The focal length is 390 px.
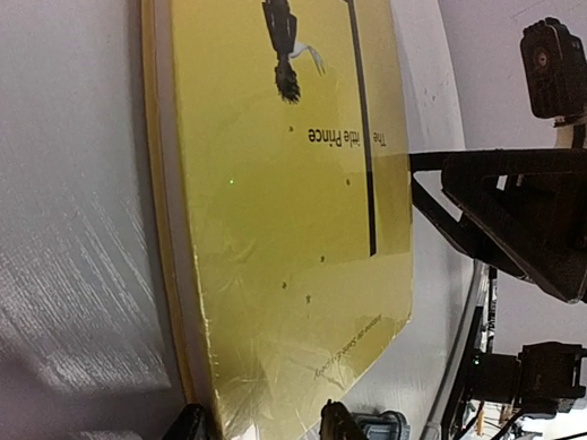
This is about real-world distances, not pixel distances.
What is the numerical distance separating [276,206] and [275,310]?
0.093 feet

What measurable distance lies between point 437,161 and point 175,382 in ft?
0.562

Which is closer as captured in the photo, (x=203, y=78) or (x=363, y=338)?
(x=203, y=78)

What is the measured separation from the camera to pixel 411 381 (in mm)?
271

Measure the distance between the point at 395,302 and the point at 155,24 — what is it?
15.7 cm

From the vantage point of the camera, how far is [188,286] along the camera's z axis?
8.2 cm

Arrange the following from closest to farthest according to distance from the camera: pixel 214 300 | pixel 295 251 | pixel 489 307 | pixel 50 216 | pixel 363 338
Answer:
pixel 50 216 → pixel 214 300 → pixel 295 251 → pixel 363 338 → pixel 489 307

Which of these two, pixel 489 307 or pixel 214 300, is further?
pixel 489 307

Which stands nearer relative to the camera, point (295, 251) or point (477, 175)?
point (295, 251)

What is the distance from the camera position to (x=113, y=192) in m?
0.076

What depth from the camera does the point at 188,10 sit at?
0.075 meters

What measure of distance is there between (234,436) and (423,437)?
32.6 cm

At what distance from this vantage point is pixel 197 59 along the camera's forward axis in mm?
78

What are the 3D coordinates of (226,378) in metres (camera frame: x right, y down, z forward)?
(-0.016, 0.039, 0.088)

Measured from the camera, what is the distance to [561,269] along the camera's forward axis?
0.131 metres

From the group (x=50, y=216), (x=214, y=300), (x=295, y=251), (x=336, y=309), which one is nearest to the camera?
(x=50, y=216)

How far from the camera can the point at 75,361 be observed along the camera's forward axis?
0.067 m

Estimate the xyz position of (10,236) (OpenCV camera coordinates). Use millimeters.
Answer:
(-51, 3, 57)

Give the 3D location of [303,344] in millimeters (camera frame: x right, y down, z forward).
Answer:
(3, 38, 115)

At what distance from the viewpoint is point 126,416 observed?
7.6cm

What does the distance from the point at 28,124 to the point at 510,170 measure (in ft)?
0.507

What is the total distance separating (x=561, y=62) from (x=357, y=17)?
0.382ft

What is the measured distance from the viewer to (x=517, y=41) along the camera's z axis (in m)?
0.368
